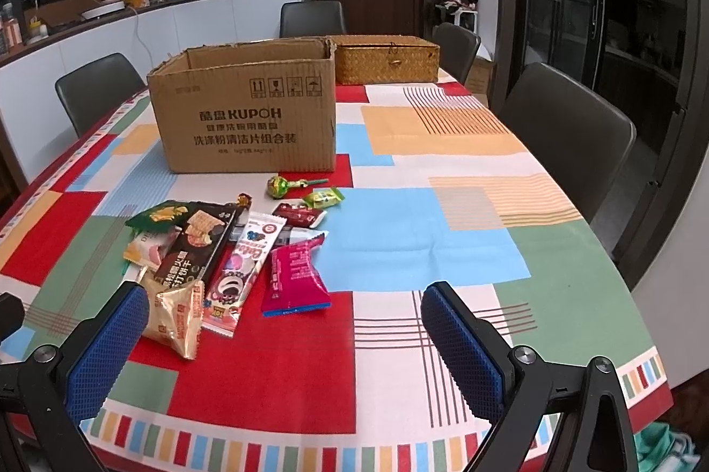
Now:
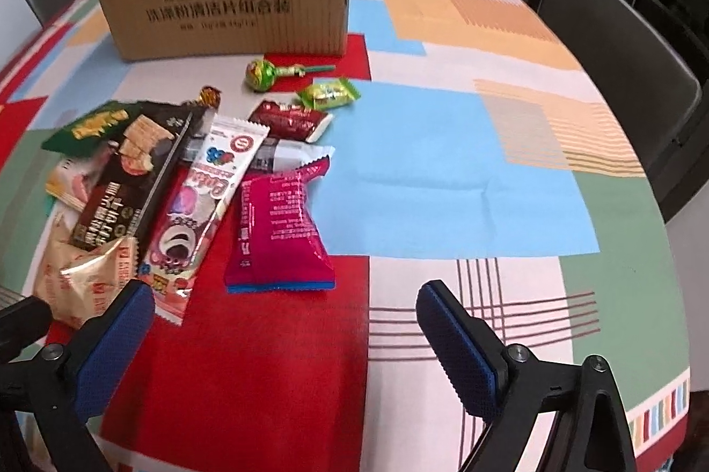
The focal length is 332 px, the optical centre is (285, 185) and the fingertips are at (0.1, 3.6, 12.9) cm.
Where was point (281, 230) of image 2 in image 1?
[297, 273]
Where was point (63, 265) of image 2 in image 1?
[157, 292]
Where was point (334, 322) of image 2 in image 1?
[332, 329]
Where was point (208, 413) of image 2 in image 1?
[251, 390]
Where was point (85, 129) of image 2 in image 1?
[159, 215]
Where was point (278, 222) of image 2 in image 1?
[295, 269]
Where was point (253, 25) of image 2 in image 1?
[270, 152]
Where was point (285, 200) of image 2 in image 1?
[299, 257]
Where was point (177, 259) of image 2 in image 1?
[231, 295]
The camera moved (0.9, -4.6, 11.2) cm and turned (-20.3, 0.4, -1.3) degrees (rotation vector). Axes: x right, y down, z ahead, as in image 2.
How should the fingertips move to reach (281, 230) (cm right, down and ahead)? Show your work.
Same point in image 1: (297, 273)
Lens distortion: small
Without the rotation = (297, 273) rotated by (20.3, -0.4, 1.3) degrees = (294, 154)
Shift in y = 154 - 230 = -76 px
Pixels from centre = 154 - 185 = -31 px
Depth = (focal length · move down - pixels from centre · move ahead) / shift = (332 · (-4.6) - (-31) · 11.2) / (-76) = (-1527.2 - (-347.2)) / (-76) = -1180 / (-76) = 15.5 cm
Right of the camera = (x - centre x) · depth / focal length = (281 - 285) · 15.5 / 332 = -0.2 cm
Down from the camera = (y - centre y) · depth / focal length = (230 - 185) · 15.5 / 332 = 2.1 cm
From the fingertips = (right, down, depth) - fingertips = (-0.2, 2.1, 15.5) - (0.1, 3.6, 12.9) = (-0.3, -1.5, 2.6) cm
Between the fingers? no
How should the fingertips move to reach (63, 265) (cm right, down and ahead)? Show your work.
Same point in image 1: (157, 292)
Lens distortion: large, but it has little effect on this depth
Without the rotation = (157, 292) rotated by (20.3, -0.4, 1.3) degrees = (159, 168)
Shift in y = 168 - 265 = -97 px
Pixels from centre = 168 - 185 = -17 px
Depth = (focal length · move down - pixels from centre · move ahead) / shift = (332 · (-4.6) - (-17) · 11.2) / (-97) = (-1527.2 - (-190.4)) / (-97) = -1336.8 / (-97) = 13.8 cm
Right of the camera ≈ -11.3 cm
Down from the camera ≈ 4.1 cm
From the fingertips = (right, down, depth) - fingertips = (-11.3, 4.1, 13.8) - (0.1, 3.6, 12.9) = (-11.4, 0.5, 0.9) cm
Between the fingers? no
